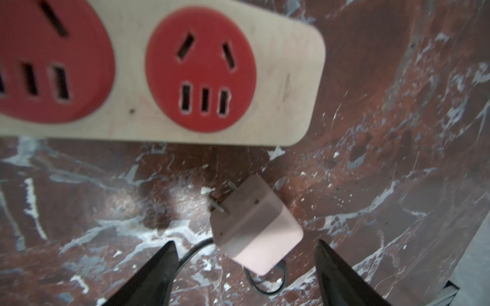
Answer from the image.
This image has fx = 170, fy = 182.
1. What move in the plane perpendicular to the gripper's axis makes the tool tip face the pink plug adapter located at (254, 228) head-on (centimetres)?
right: 0.6 centimeters and up: 1.1 centimeters
2. What move in the plane perpendicular to the gripper's axis makes the tool tip face the beige power strip located at (286, 79) head-on (centimetres)?
right: 1.7 centimeters and up: 8.1 centimeters
3. How much does the wrist need to advance for the fingertips to be even with the beige power strip located at (286, 79) (centimetres)?
1.2 centimeters
